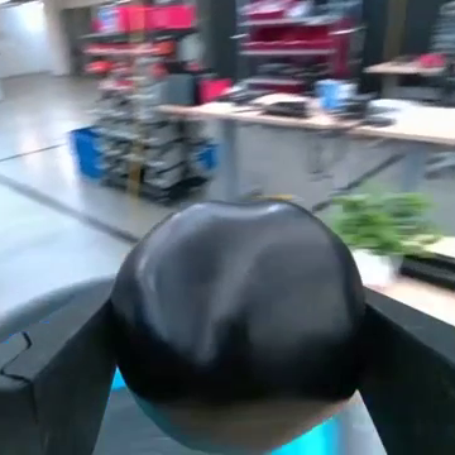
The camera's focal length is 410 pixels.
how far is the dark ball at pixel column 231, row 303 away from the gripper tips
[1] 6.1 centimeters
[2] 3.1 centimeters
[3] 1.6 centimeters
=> [2] 3.1 centimeters
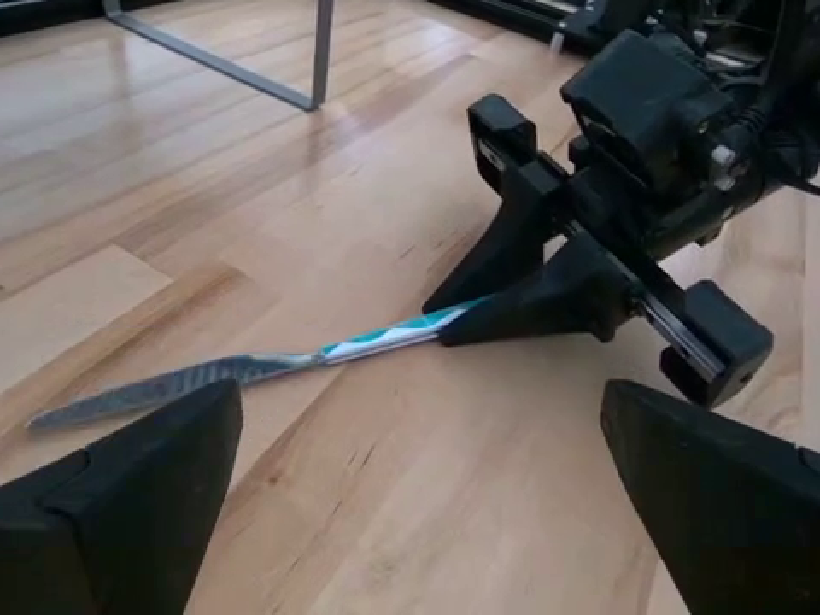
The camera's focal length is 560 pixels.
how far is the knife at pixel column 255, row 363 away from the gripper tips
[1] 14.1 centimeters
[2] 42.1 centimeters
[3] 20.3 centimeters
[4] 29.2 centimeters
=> [1] 14.1 centimeters
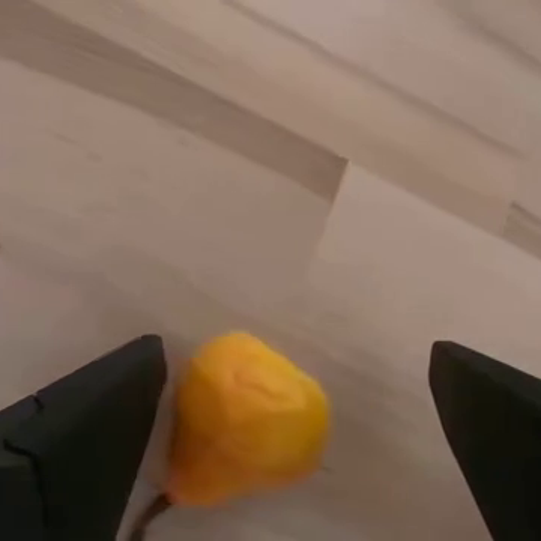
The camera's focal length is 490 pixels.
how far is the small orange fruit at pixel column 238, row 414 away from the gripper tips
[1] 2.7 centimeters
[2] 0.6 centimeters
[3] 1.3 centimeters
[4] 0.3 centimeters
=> [1] 2.7 centimeters
